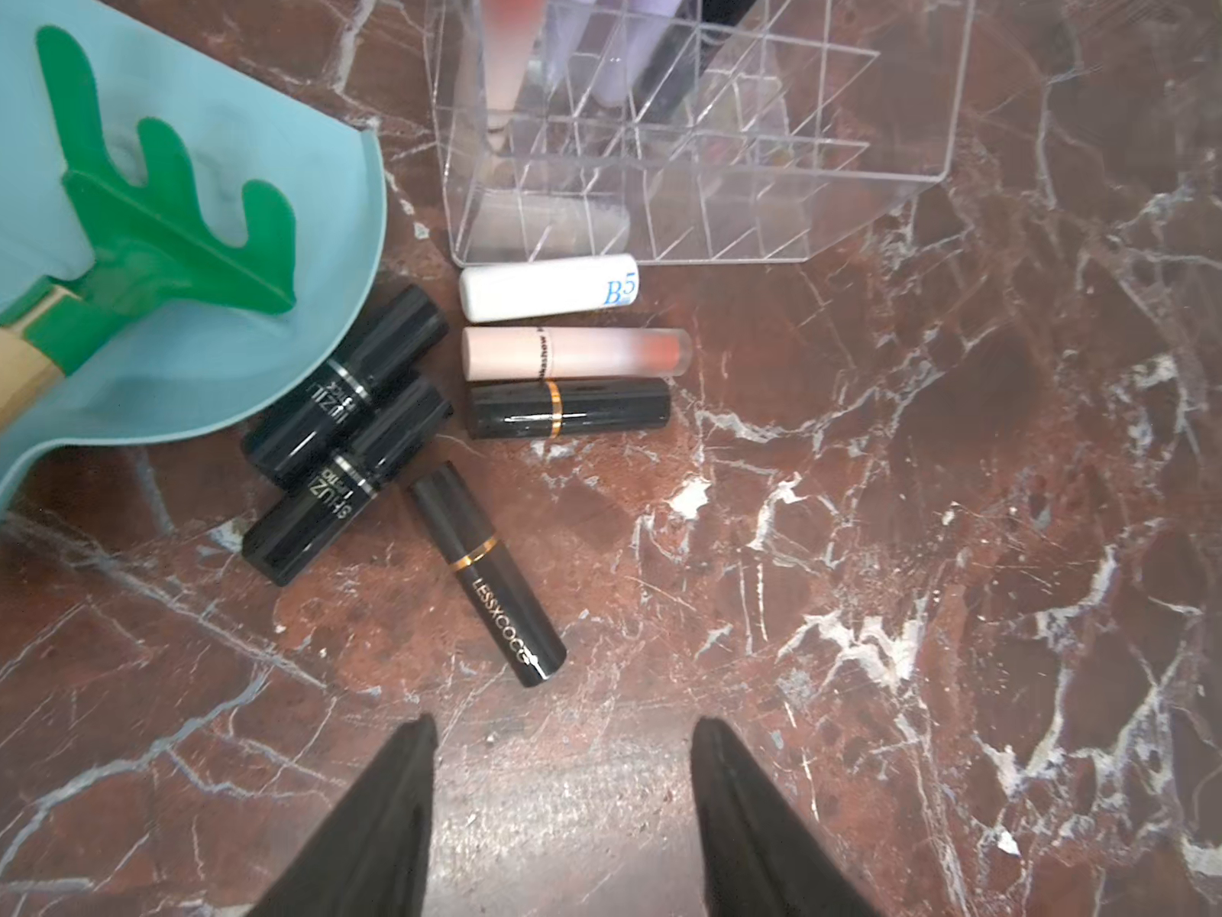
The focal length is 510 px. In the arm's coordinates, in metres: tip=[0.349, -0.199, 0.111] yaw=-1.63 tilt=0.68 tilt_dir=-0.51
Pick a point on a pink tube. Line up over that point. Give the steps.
Pink tube: at (576, 352)
Where the gripper would land: (471, 637)
Error right in the picture ≈ 0.034 m
Error up in the picture ≈ 0.099 m
Picture right, in the arm's axes = (cos(yaw), sin(yaw)) = (cos(-1.63), sin(-1.63)) = (-0.059, -0.998)
Picture up, in the arm's axes = (-sin(yaw), cos(yaw)) = (0.998, -0.059)
Move = error right * picture right + error up * picture up = 0.034 * (-0.059, -0.998) + 0.099 * (0.998, -0.059) = (0.097, -0.040) m
New position = tip + move = (0.349, -0.199) + (0.097, -0.040) = (0.446, -0.239) m
Length of the move = sqrt(0.097^2 + (-0.040)^2) = 0.105 m
Lined up to begin with (within 0.02 m)? 0.105 >= 0.02, so no
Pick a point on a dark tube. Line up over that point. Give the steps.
Dark tube: at (489, 575)
Where the gripper would land: (471, 637)
Error right in the picture ≈ 0.003 m
Error up in the picture ≈ 0.023 m
Picture right, in the arm's axes = (cos(yaw), sin(yaw)) = (cos(-1.63), sin(-1.63)) = (-0.059, -0.998)
Picture up, in the arm's axes = (-sin(yaw), cos(yaw)) = (0.998, -0.059)
Move = error right * picture right + error up * picture up = 0.003 * (-0.059, -0.998) + 0.023 * (0.998, -0.059) = (0.023, -0.004) m
New position = tip + move = (0.349, -0.199) + (0.023, -0.004) = (0.372, -0.203) m
Length of the move = sqrt(0.023^2 + (-0.004)^2) = 0.023 m
Lined up to begin with (within 0.02 m)? 0.023 >= 0.02, so no
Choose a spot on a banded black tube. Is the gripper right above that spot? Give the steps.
Banded black tube: at (569, 408)
Where the gripper would land: (471, 637)
Error right in the picture ≈ 0.031 m
Error up in the picture ≈ 0.079 m
Picture right, in the arm's axes = (cos(yaw), sin(yaw)) = (cos(-1.63), sin(-1.63)) = (-0.059, -0.998)
Picture up, in the arm's axes = (-sin(yaw), cos(yaw)) = (0.998, -0.059)
Move = error right * picture right + error up * picture up = 0.031 * (-0.059, -0.998) + 0.079 * (0.998, -0.059) = (0.077, -0.036) m
New position = tip + move = (0.349, -0.199) + (0.077, -0.036) = (0.426, -0.235) m
Length of the move = sqrt(0.077^2 + (-0.036)^2) = 0.085 m
Lined up (within 0.02 m)? 0.085 >= 0.02, so no
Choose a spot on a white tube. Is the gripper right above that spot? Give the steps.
White tube: at (548, 286)
Where the gripper would land: (471, 637)
Error right in the picture ≈ 0.023 m
Error up in the picture ≈ 0.123 m
Picture right, in the arm's axes = (cos(yaw), sin(yaw)) = (cos(-1.63), sin(-1.63)) = (-0.059, -0.998)
Picture up, in the arm's axes = (-sin(yaw), cos(yaw)) = (0.998, -0.059)
Move = error right * picture right + error up * picture up = 0.023 * (-0.059, -0.998) + 0.123 * (0.998, -0.059) = (0.121, -0.030) m
New position = tip + move = (0.349, -0.199) + (0.121, -0.030) = (0.470, -0.229) m
Length of the move = sqrt(0.121^2 + (-0.030)^2) = 0.125 m
Lined up (within 0.02 m)? 0.125 >= 0.02, so no
